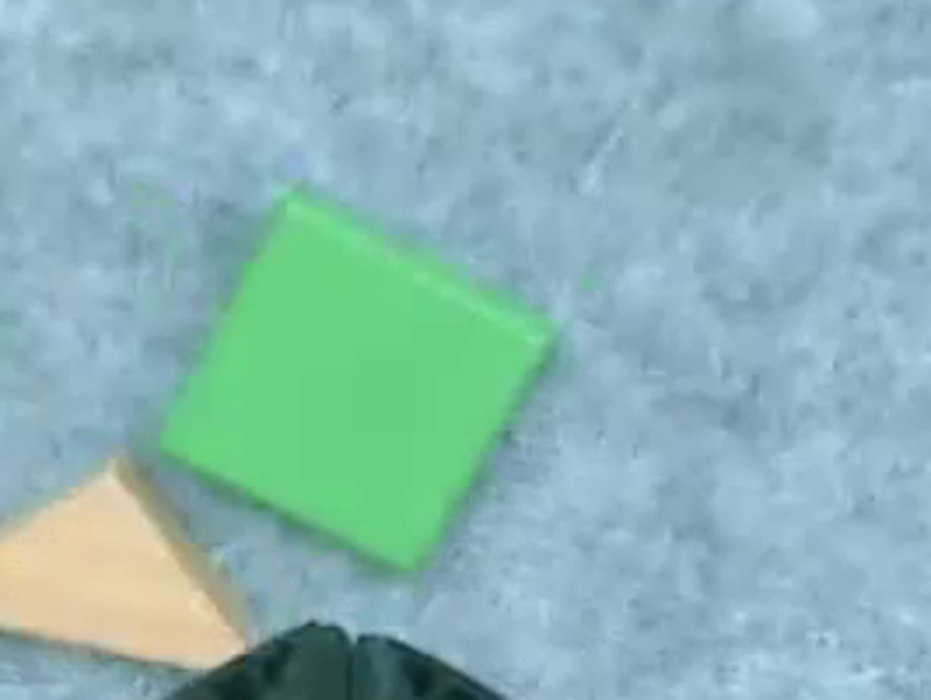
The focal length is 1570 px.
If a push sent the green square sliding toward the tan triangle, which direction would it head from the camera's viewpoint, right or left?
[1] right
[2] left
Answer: [2] left
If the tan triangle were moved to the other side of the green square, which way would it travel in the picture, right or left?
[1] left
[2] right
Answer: [2] right
